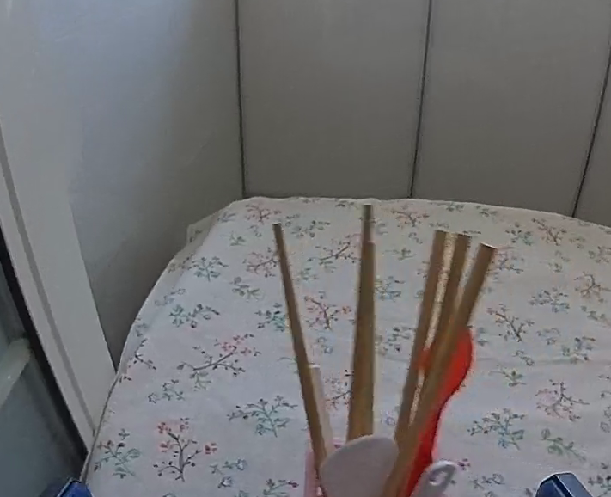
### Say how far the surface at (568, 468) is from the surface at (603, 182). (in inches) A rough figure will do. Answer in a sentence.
Between the surface at (568, 468) and the surface at (603, 182), the distance is 38 inches.

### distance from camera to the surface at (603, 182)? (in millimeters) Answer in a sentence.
The estimated depth of the surface at (603, 182) from the camera is 1119 millimeters.

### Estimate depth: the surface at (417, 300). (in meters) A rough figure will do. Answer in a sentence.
The distance between the lens and the surface at (417, 300) is 0.57 meters.

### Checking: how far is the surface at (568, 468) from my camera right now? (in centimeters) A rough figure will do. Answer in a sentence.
Measured from the camera, the surface at (568, 468) is 38 centimeters away.

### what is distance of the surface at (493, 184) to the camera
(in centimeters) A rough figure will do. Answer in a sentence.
The estimated depth of the surface at (493, 184) from the camera is 118 centimeters.

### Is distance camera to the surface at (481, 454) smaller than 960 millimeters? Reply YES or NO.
YES

